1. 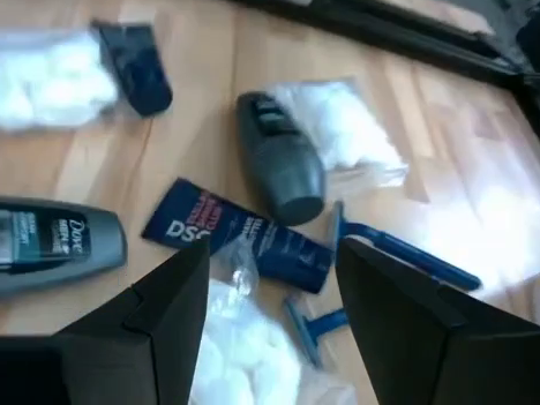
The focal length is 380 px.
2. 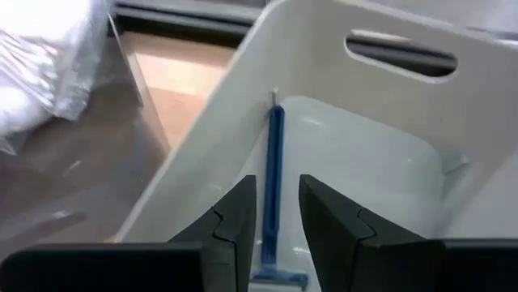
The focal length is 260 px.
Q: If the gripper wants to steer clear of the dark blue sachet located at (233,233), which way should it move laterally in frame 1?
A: right
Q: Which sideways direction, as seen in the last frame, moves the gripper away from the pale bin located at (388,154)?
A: left
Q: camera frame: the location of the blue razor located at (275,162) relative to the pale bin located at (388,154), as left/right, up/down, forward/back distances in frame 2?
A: left: 0.077 m, down: 0.005 m and back: 0.004 m
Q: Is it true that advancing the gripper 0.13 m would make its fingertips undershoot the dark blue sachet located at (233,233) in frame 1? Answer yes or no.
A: no
